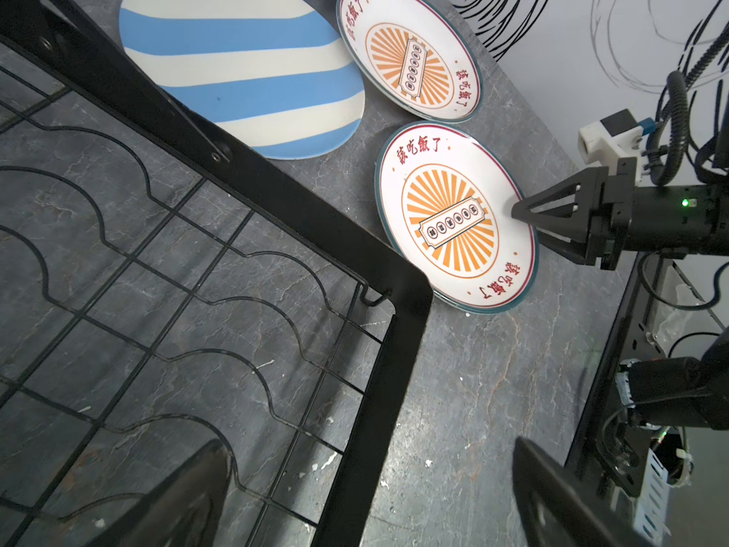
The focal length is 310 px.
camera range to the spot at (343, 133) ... 11.4 inches
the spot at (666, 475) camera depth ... 12.5 inches
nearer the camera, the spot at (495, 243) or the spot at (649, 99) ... the spot at (495, 243)
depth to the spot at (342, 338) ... 9.1 inches
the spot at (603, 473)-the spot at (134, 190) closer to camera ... the spot at (134, 190)
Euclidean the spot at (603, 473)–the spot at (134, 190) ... 18.0 inches
